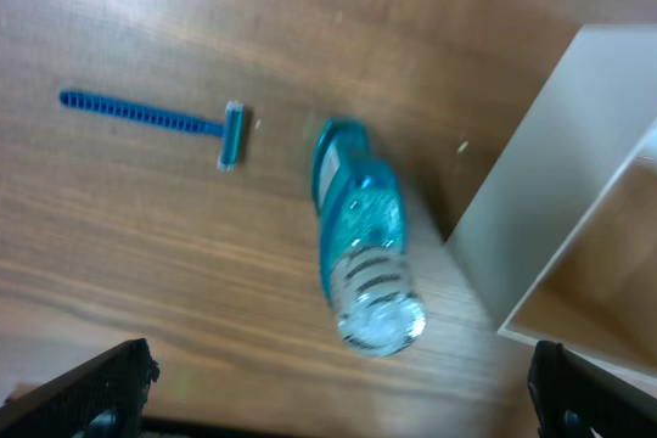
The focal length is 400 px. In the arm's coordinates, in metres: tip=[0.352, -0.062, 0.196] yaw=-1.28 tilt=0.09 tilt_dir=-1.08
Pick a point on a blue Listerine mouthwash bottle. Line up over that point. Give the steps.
Blue Listerine mouthwash bottle: at (359, 202)
Going straight down, the gripper lands at: (323, 208)
Gap right in the picture ~ 0.015 m
Gap up in the picture ~ 0.007 m
Picture right, in the arm's axes = (cos(yaw), sin(yaw)) = (cos(-1.28), sin(-1.28)) = (0.287, -0.958)
Picture up, in the arm's axes = (-sin(yaw), cos(yaw)) = (0.958, 0.287)
Move = gap right * picture right + gap up * picture up = 0.015 * (0.287, -0.958) + 0.007 * (0.958, 0.287) = (0.011, -0.012) m
Goal = tip + move = (0.352, -0.062) + (0.011, -0.012) = (0.363, -0.074) m
Distance to move = sqrt(0.011**2 + (-0.012)**2) = 0.016 m
Lined up already (within 0.02 m)? 0.016 < 0.02, so yes
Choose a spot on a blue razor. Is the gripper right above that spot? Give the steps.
Blue razor: at (78, 99)
Going straight down, the gripper lands at: (323, 208)
Gap right in the picture ~ -0.157 m
Gap up in the picture ~ 0.031 m
Picture right, in the arm's axes = (cos(yaw), sin(yaw)) = (cos(-1.28), sin(-1.28)) = (0.287, -0.958)
Picture up, in the arm's axes = (-sin(yaw), cos(yaw)) = (0.958, 0.287)
Move = gap right * picture right + gap up * picture up = -0.157 * (0.287, -0.958) + 0.031 * (0.958, 0.287) = (-0.015, 0.159) m
Goal = tip + move = (0.352, -0.062) + (-0.015, 0.159) = (0.337, 0.097) m
Distance to move = sqrt((-0.015)**2 + 0.159**2) = 0.160 m
Lined up (within 0.02 m)? 0.160 >= 0.02, so no
